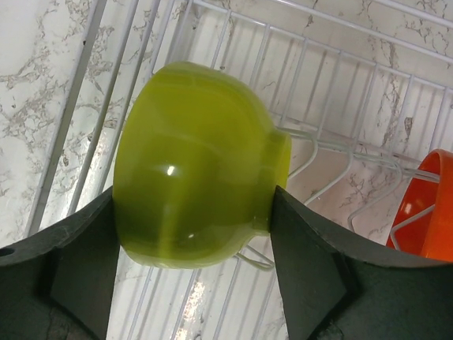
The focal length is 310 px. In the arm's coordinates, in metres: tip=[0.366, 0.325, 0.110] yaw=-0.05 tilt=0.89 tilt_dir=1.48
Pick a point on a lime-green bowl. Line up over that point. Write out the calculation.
Lime-green bowl: pixel (203, 158)
Spot straight below the gripper: (196, 194)
Offset right in the picture ≈ 0.001 m
Offset up in the picture ≈ 0.017 m
Picture right, in the arm's axes = (cos(yaw), sin(yaw)) = (cos(-0.05), sin(-0.05)) = (0.999, -0.050)
Picture up, in the arm's axes = (-sin(yaw), cos(yaw)) = (0.050, 0.999)
Move = offset right * picture right + offset up * picture up = 0.001 * (0.999, -0.050) + 0.017 * (0.050, 0.999) = (0.002, 0.017) m
Target = tip + move = (0.366, 0.325) + (0.002, 0.017) = (0.368, 0.342) m
Length of the move = sqrt(0.002^2 + 0.017^2) = 0.017 m
Lined up before the move (within 0.02 m)? 0.017 < 0.02, so yes
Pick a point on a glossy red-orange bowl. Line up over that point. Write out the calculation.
Glossy red-orange bowl: pixel (432, 241)
Spot straight below the gripper: (196, 194)
Offset right in the picture ≈ 0.105 m
Offset up in the picture ≈ -0.021 m
Picture right, in the arm's axes = (cos(yaw), sin(yaw)) = (cos(-0.05), sin(-0.05)) = (0.999, -0.050)
Picture up, in the arm's axes = (-sin(yaw), cos(yaw)) = (0.050, 0.999)
Move = offset right * picture right + offset up * picture up = 0.105 * (0.999, -0.050) + (-0.021) * (0.050, 0.999) = (0.104, -0.026) m
Target = tip + move = (0.366, 0.325) + (0.104, -0.026) = (0.470, 0.299) m
Length of the move = sqrt(0.104^2 + (-0.026)^2) = 0.107 m
Lined up before the move (within 0.02 m)? 0.107 >= 0.02, so no
